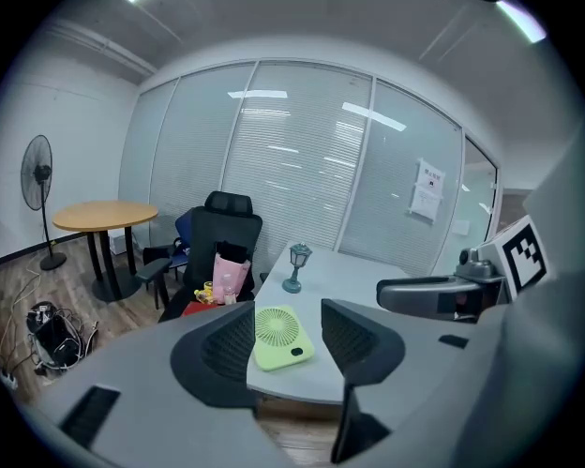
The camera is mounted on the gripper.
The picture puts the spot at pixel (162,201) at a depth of 1239 millimeters.
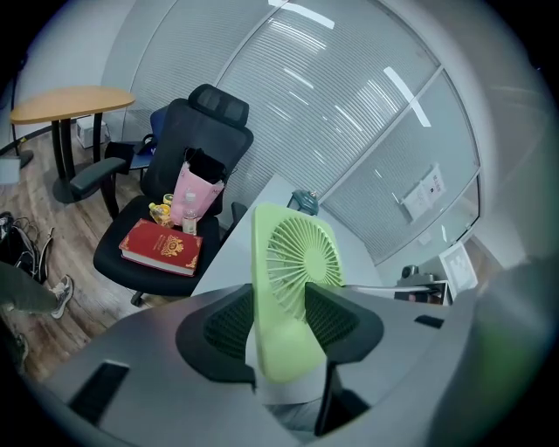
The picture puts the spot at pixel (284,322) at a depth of 90 millimeters.
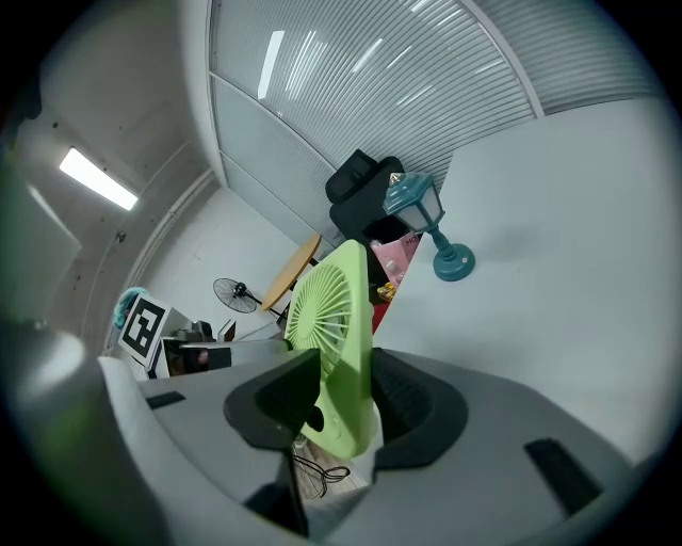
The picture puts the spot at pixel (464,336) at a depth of 180 millimeters.
